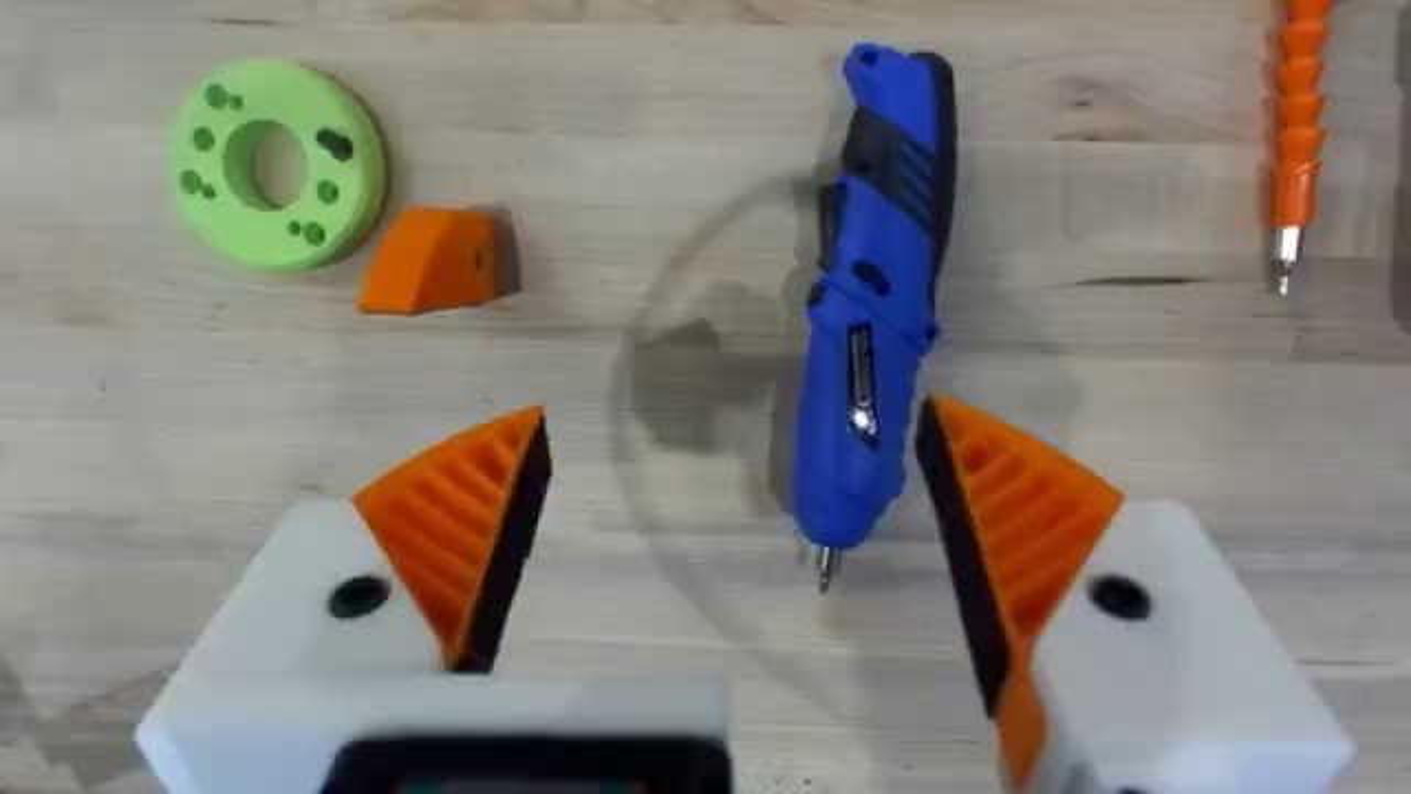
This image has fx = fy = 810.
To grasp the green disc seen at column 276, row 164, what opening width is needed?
93 millimetres
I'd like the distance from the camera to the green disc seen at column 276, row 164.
363 millimetres
